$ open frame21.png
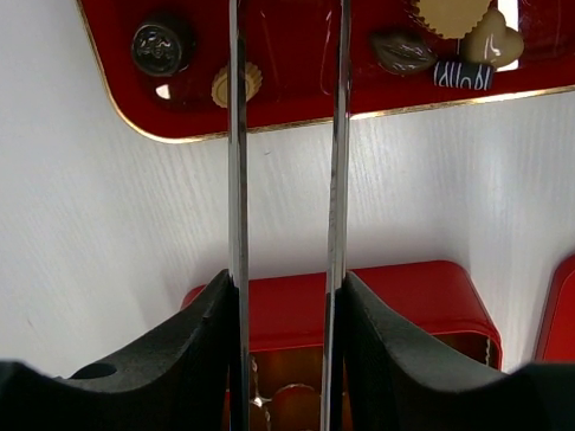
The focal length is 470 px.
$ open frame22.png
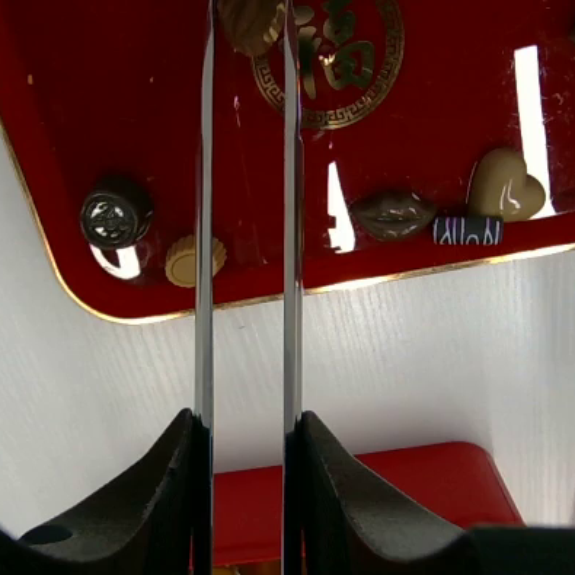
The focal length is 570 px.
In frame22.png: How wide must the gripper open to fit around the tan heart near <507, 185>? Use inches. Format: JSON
{"value_in": 1}
